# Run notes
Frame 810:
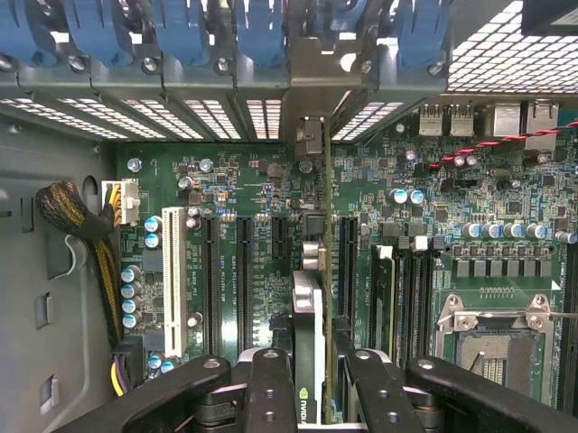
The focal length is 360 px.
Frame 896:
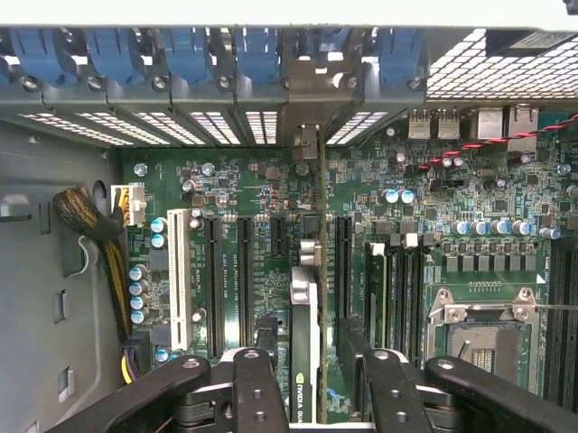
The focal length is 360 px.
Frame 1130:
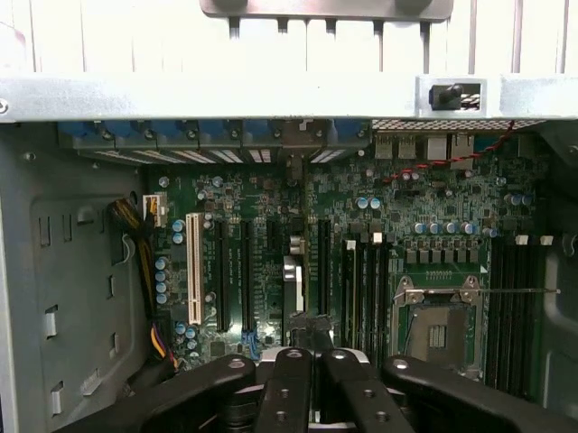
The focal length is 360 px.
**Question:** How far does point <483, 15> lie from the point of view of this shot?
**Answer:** 29.5 cm.

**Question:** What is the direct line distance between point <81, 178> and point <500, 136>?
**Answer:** 28.5 cm.

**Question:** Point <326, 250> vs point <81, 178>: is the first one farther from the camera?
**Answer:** Yes.

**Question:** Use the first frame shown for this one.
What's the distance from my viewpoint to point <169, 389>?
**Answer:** 8.9 cm.

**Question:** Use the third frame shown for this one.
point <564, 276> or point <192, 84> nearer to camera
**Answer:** Point <192, 84>.

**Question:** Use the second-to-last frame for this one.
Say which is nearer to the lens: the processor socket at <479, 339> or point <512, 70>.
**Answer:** Point <512, 70>.

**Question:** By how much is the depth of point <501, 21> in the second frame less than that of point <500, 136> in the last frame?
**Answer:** 19.1 cm.

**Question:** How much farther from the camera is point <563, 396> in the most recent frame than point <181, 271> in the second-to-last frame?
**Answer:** 6.6 cm.

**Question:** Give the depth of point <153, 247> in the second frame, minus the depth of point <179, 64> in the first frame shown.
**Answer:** 12.1 cm.

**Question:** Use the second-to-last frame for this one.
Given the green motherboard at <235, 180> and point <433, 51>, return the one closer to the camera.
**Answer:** Point <433, 51>.

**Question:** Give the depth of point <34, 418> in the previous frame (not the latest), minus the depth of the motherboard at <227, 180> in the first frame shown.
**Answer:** -6.1 cm.

